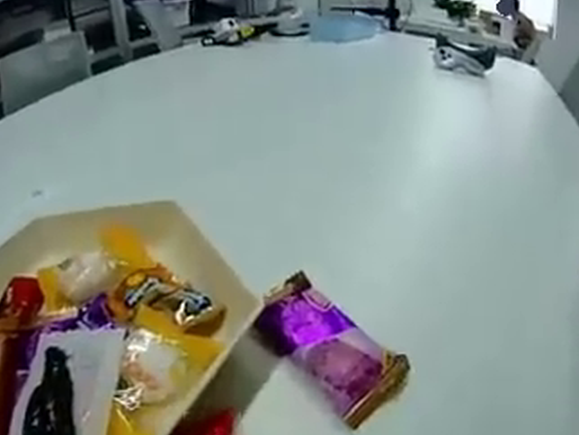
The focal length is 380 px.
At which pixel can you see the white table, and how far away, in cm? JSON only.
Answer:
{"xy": [439, 225], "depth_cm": 27.9}

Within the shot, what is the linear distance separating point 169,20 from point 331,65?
64.16 inches

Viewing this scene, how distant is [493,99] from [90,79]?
3.213 ft

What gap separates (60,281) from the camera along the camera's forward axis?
0.20 m

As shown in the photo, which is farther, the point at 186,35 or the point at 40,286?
the point at 186,35

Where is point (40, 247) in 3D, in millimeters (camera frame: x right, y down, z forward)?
(-180, 14, 234)

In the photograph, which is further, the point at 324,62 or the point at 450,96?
the point at 324,62

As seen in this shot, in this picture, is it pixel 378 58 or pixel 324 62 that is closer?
pixel 324 62

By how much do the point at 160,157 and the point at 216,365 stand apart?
0.30 meters

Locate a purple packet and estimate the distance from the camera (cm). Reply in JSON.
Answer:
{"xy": [328, 363], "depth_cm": 16.0}

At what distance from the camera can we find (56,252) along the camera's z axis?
23.8 centimetres

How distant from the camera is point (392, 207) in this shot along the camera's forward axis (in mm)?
297

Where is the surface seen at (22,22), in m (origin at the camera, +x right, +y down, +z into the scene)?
(-1.685, -1.444, 1.842)

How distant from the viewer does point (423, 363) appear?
177 millimetres

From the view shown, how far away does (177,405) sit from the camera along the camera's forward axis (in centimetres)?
14.7

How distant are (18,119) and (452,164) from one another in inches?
32.92

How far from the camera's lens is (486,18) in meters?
2.73

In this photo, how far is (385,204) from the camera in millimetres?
303

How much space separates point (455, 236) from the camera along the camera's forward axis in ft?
0.88
